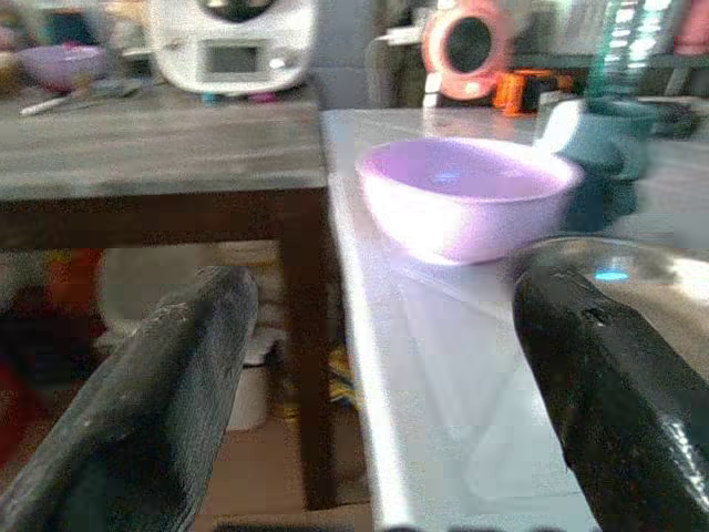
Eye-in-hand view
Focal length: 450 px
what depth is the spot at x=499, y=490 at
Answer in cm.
Close to 16.5 centimeters.
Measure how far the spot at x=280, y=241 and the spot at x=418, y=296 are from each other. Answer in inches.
Close to 11.7 inches.
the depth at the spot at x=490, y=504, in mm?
Looks like 161 millimeters.
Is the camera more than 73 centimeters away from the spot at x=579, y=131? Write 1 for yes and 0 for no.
0
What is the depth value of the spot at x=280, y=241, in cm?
Its depth is about 54.2 centimeters.
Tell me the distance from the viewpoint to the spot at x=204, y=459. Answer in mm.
About 73 millimeters from the camera.
